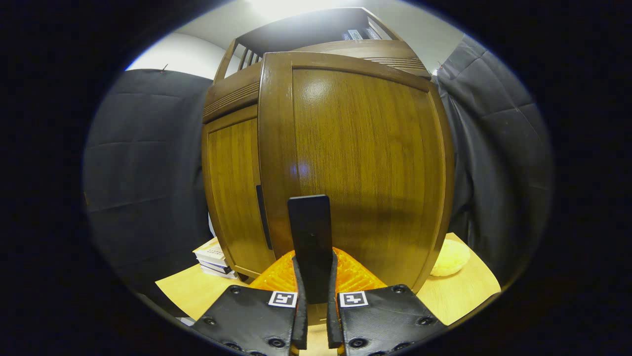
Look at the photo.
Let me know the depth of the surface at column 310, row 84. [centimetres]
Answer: Approximately 14.3 centimetres.
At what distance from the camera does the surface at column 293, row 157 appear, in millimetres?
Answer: It's 147 millimetres away.
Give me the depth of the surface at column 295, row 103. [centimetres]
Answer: That's 14.3 centimetres.
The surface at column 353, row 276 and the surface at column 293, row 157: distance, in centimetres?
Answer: Somewhere around 12.3 centimetres.
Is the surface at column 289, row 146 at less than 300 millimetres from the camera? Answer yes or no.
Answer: yes
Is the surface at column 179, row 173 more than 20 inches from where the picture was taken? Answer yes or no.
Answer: yes
